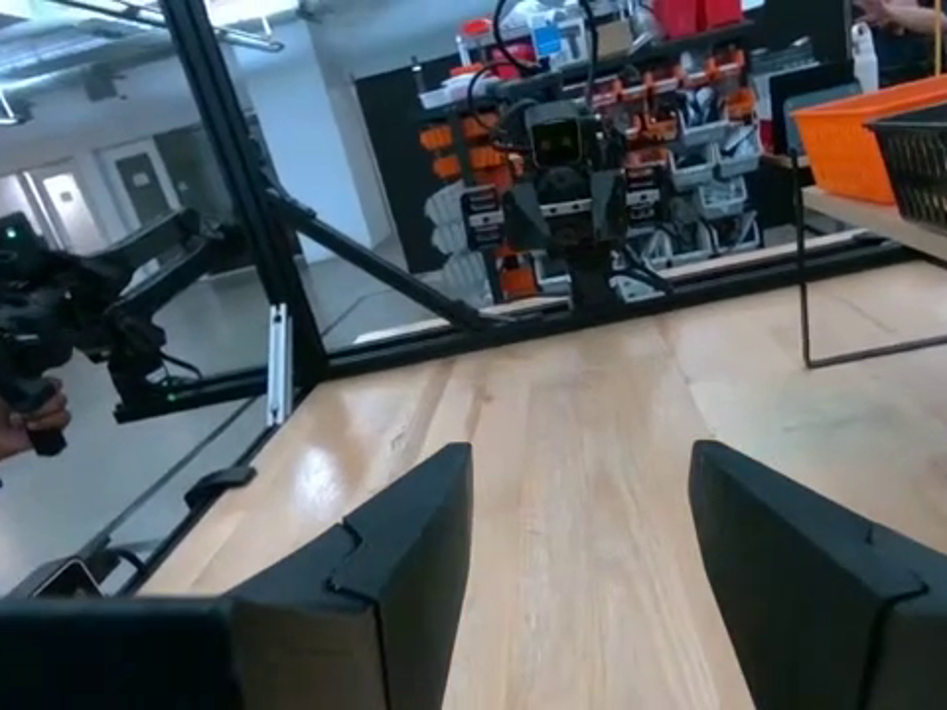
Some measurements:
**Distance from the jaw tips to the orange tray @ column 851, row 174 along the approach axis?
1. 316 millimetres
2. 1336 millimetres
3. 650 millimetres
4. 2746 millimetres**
1.

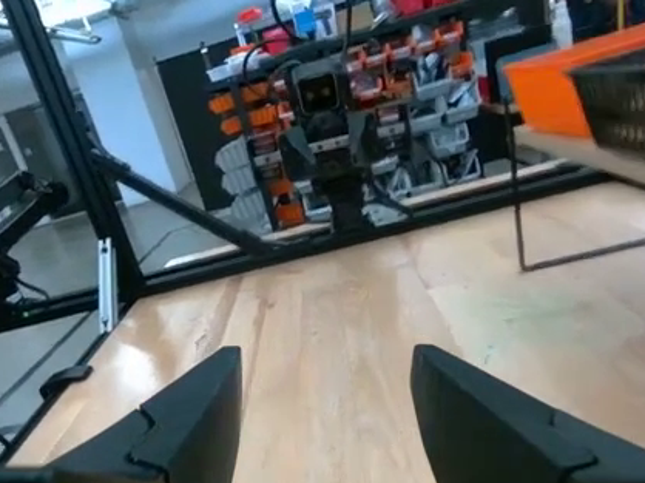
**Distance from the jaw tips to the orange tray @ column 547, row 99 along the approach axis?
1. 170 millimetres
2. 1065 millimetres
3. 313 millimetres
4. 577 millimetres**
3.

